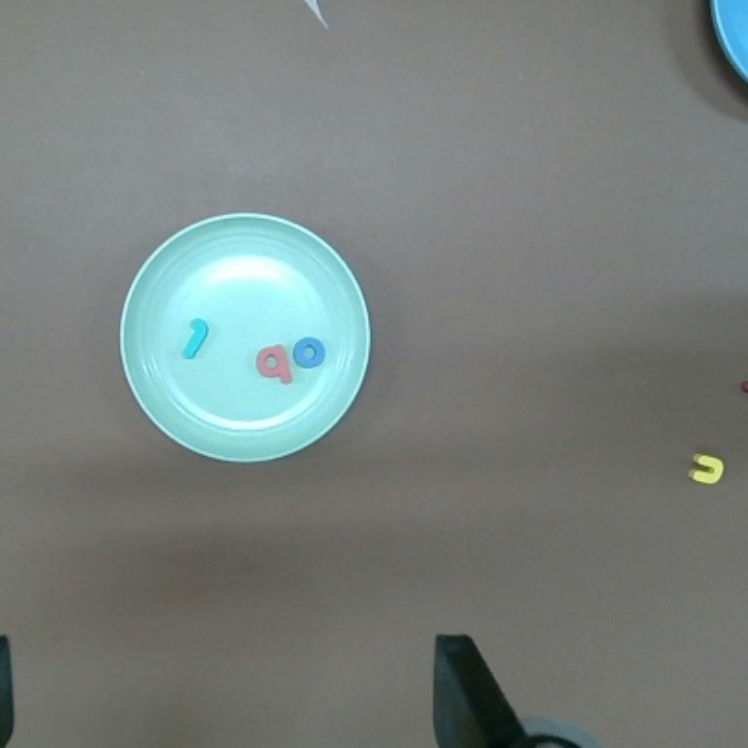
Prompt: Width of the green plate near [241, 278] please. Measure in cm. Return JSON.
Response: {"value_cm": 20}

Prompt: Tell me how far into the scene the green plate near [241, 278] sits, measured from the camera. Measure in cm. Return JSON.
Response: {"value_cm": 58}

